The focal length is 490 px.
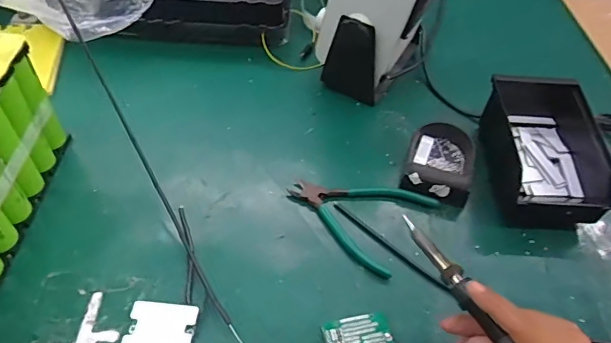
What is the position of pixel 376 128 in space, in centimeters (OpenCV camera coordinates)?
(8.9, -5.4, 61.2)

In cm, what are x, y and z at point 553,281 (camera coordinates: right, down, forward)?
(25.4, 11.2, 49.7)

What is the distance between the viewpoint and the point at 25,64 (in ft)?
1.581

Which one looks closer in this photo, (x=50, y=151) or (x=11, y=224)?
(x=11, y=224)

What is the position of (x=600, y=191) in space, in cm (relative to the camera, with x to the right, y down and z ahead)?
(33.4, 2.2, 54.9)

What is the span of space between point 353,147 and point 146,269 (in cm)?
27.7

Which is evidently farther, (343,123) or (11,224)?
(343,123)

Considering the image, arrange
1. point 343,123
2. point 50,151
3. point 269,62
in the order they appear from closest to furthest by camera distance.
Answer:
point 50,151 < point 343,123 < point 269,62

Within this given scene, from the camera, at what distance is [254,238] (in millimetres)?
514

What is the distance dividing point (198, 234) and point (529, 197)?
35.9cm

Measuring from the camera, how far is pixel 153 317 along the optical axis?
446 millimetres

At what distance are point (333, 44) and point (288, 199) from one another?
198mm

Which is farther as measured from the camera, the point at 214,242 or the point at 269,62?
the point at 269,62

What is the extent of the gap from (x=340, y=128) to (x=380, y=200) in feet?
0.393

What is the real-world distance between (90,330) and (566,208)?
48.7 centimetres

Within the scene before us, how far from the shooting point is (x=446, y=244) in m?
0.532

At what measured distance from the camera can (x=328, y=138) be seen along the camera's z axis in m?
0.604

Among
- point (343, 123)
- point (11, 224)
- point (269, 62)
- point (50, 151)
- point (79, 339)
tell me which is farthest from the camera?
point (269, 62)

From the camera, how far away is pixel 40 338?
17.11 inches

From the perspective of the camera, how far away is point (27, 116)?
0.495m

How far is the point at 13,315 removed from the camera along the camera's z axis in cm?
44.6

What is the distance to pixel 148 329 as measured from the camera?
44.0cm

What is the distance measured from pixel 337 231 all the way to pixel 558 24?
1.806 ft
